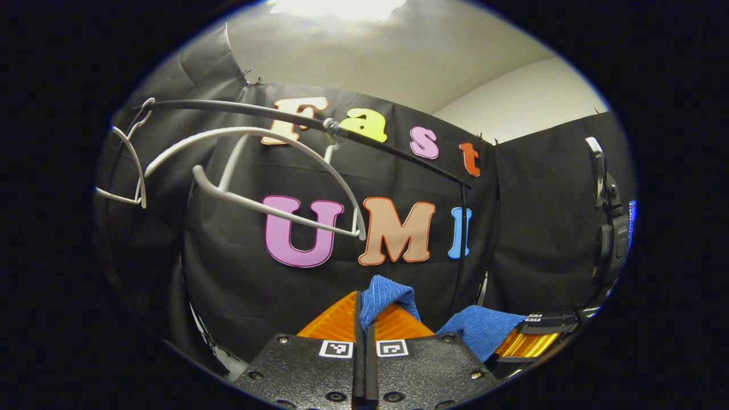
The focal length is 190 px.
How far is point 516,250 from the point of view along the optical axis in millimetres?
650

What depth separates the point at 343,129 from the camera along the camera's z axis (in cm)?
26.4

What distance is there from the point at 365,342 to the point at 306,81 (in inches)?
93.00

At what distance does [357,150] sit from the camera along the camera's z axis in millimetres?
721

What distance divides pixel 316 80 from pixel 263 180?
1.816m

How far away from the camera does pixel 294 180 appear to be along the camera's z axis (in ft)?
2.055

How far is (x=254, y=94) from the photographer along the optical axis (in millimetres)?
644

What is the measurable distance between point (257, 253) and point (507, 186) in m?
1.259

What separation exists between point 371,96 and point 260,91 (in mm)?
620

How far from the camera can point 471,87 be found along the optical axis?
1.440 meters

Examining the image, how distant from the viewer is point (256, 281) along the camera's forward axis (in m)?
0.505

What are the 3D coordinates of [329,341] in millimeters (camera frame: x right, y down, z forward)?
(-17, 77, 67)

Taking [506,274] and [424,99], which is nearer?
[506,274]

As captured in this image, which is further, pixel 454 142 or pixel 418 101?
pixel 418 101

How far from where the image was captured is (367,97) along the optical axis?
0.827 meters

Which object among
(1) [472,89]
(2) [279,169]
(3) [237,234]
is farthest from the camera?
(1) [472,89]

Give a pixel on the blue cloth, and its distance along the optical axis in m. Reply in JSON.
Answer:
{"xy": [388, 293], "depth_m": 0.119}

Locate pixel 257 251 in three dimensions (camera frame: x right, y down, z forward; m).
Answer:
(-0.366, 0.173, 0.531)
